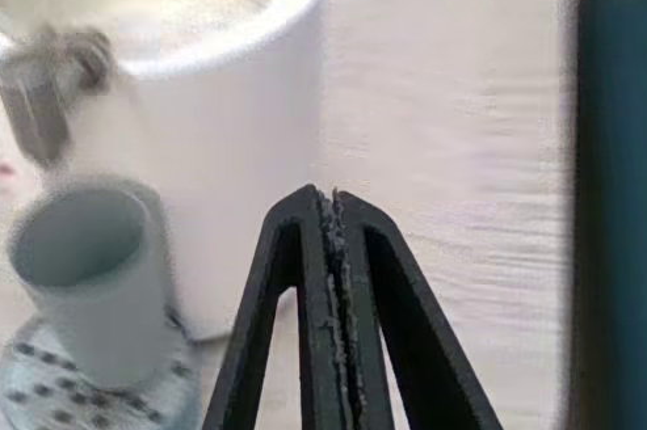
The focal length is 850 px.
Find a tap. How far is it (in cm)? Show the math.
Location: (45, 89)
Edges: (13, 132), (76, 31)
Size in pixels = sqrt((76 - 13)**2 + (132 - 31)**2) = 119 px
Actual size ~ 5.7 cm
Distance from the camera = focal length * actual size / size in pixels = 850 * 5.7 / 119 = 40.7 cm
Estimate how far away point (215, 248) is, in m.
0.51
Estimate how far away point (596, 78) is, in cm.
119.2
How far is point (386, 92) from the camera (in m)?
0.73
